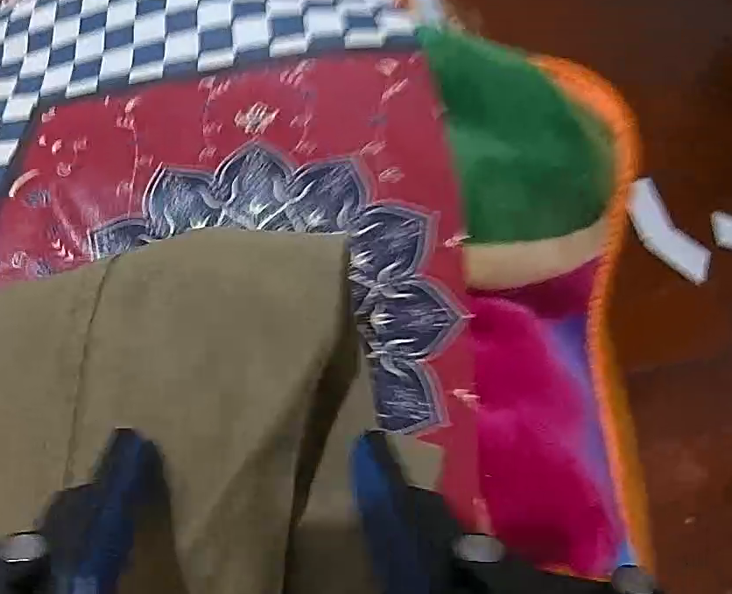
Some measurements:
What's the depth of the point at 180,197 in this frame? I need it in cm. 17.3 centimeters
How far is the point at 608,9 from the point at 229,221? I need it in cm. 154.5 centimeters
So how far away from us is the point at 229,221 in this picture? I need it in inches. 6.8 inches
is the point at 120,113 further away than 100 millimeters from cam Yes
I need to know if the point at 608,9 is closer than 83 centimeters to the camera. No
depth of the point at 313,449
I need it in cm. 11.4 centimeters
